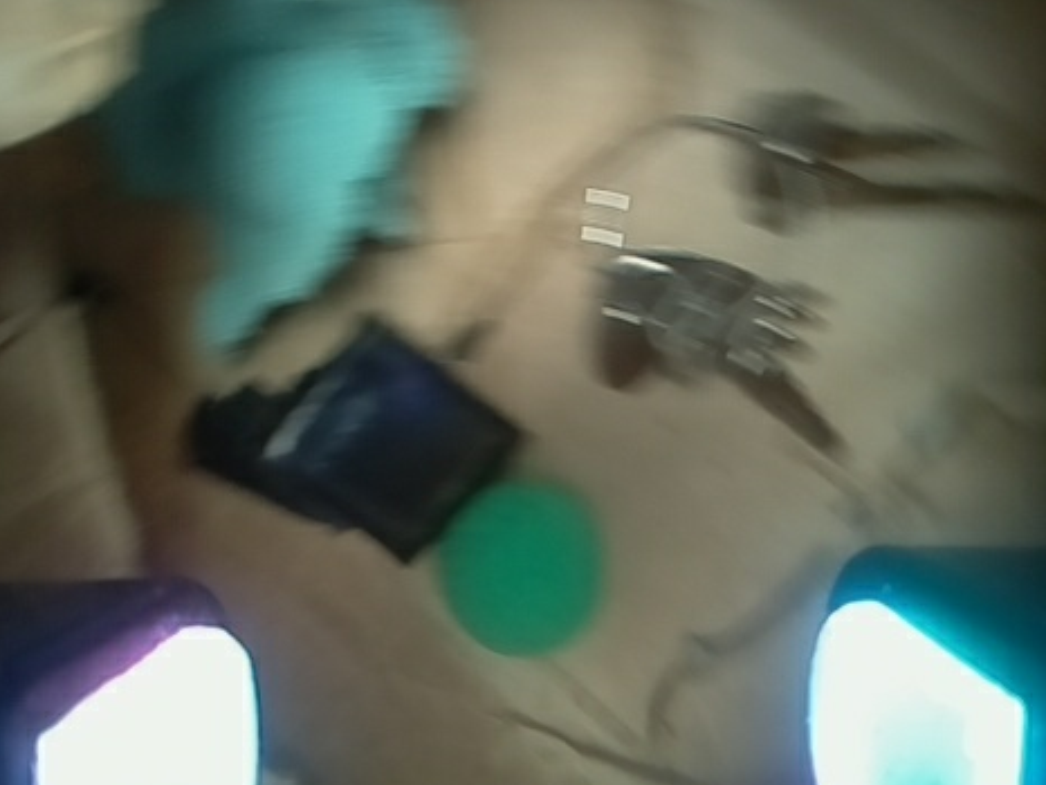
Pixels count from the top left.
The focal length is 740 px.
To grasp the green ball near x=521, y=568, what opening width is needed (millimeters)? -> 41 millimeters.
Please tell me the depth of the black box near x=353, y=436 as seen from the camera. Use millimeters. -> 167 millimeters.
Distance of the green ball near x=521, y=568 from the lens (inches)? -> 6.8 inches.
